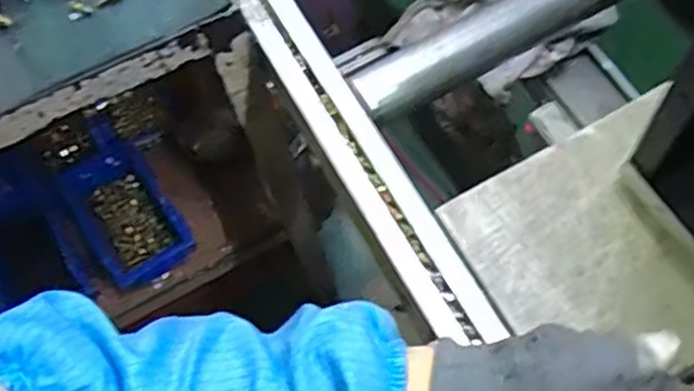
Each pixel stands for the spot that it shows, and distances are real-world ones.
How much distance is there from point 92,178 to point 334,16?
606 mm

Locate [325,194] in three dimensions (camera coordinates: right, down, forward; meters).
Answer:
(-0.026, -0.001, 0.906)

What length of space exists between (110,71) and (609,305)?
0.394 meters

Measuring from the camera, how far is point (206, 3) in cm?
55.7

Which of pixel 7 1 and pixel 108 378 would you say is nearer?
pixel 108 378

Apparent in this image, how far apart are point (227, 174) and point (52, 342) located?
697 millimetres

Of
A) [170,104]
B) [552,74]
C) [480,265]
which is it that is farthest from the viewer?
[170,104]

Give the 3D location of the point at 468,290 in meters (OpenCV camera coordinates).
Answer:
(0.081, 0.063, 0.475)

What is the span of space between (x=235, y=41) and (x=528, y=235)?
0.279 m

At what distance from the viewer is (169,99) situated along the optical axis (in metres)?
0.940

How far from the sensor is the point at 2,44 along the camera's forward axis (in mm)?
571

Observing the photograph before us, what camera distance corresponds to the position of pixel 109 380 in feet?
1.087

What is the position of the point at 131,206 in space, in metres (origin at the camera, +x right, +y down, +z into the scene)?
(-0.275, 0.013, 0.925)

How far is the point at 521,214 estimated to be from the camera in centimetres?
48.9

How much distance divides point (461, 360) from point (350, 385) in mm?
61

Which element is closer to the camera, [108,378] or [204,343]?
[108,378]

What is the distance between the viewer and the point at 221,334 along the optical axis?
14.50 inches

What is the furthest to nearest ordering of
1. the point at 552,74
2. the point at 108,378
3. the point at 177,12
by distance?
the point at 552,74 > the point at 177,12 > the point at 108,378

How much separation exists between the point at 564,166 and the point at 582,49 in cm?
37.1

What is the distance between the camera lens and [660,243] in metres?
0.468

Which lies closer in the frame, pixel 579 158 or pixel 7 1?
pixel 579 158

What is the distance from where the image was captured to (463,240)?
48.4cm

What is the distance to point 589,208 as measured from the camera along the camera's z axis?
48.4 centimetres
